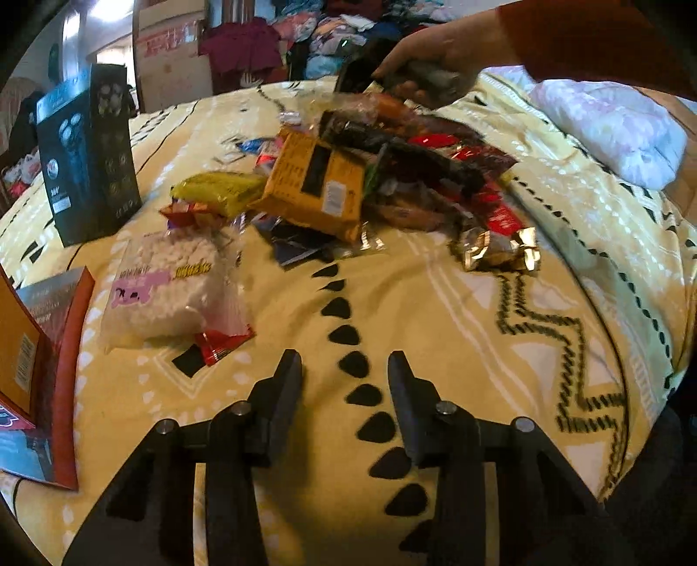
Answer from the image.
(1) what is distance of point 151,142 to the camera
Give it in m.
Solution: 0.389 m
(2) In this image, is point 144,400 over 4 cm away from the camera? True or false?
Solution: true
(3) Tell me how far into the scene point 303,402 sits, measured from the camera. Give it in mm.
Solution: 115 mm
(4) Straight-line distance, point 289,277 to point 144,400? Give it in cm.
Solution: 11.9 cm
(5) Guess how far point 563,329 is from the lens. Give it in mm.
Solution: 144 mm
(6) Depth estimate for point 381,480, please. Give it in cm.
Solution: 9.1 cm
